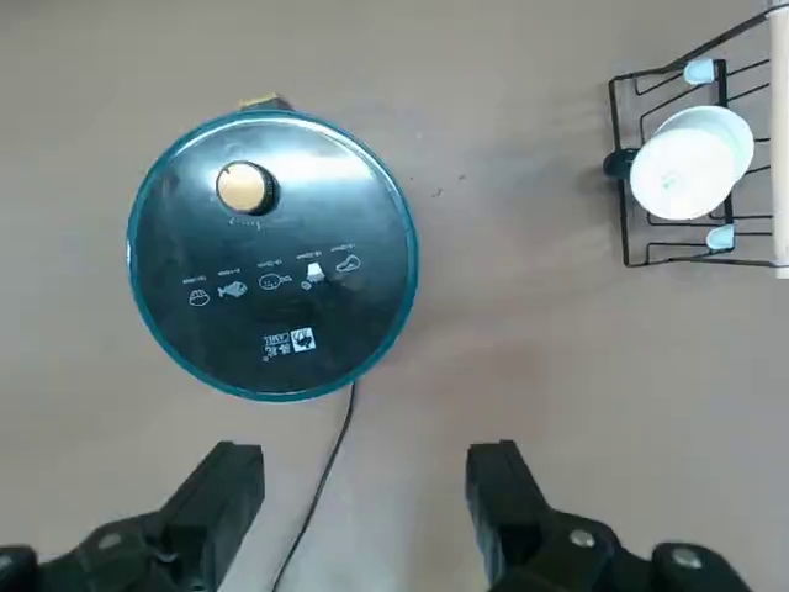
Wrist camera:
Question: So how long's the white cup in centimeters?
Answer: 13.5

